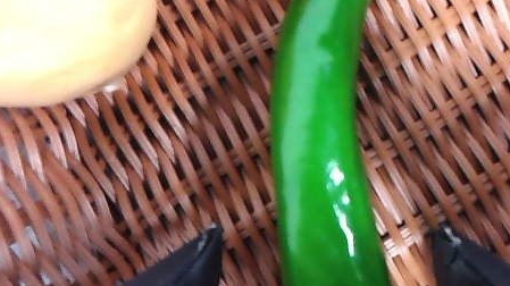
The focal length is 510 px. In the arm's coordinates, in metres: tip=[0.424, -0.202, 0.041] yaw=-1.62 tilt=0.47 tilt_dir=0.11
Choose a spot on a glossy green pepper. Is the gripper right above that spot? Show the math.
Glossy green pepper: pixel (325, 170)
Where the gripper would land: (328, 242)
Offset right in the picture ≈ 0.000 m
Offset up in the picture ≈ 0.018 m
Picture right, in the arm's axes = (cos(yaw), sin(yaw)) = (cos(-1.62), sin(-1.62)) = (-0.049, -0.999)
Picture up, in the arm's axes = (-sin(yaw), cos(yaw)) = (0.999, -0.049)
Move = offset right × picture right + offset up × picture up = 0.000 × (-0.049, -0.999) + 0.018 × (0.999, -0.049) = (0.018, -0.001) m
Goal = tip + move = (0.424, -0.202) + (0.018, -0.001) = (0.442, -0.203) m
Distance to move = √(0.018² + (-0.001)²) = 0.018 m
Lined up (within 0.02 m)? 0.018 < 0.02, so yes
